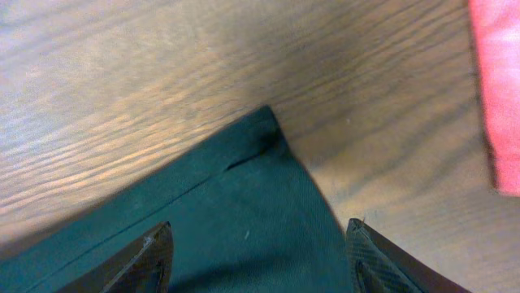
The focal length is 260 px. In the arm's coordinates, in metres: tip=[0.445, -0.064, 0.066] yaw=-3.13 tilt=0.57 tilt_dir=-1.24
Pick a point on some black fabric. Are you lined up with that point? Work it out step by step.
Black fabric: at (258, 237)
Spot straight below the gripper: (281, 212)
Gap right in the picture ≈ -0.015 m
Gap up in the picture ≈ -0.016 m
Picture right, in the arm's axes = (cos(yaw), sin(yaw)) = (cos(-3.13), sin(-3.13)) = (-1.000, -0.012)
Picture up, in the arm's axes = (-sin(yaw), cos(yaw)) = (0.012, -1.000)
Move = gap right × picture right + gap up × picture up = -0.015 × (-1.000, -0.012) + (-0.016) × (0.012, -1.000) = (0.015, 0.016) m
Target = tip + move = (0.445, -0.064) + (0.015, 0.016) = (0.460, -0.048) m
Distance to move = √(0.015² + 0.016²) = 0.022 m
Lined up (within 0.02 m)? 0.022 ≥ 0.02, so no
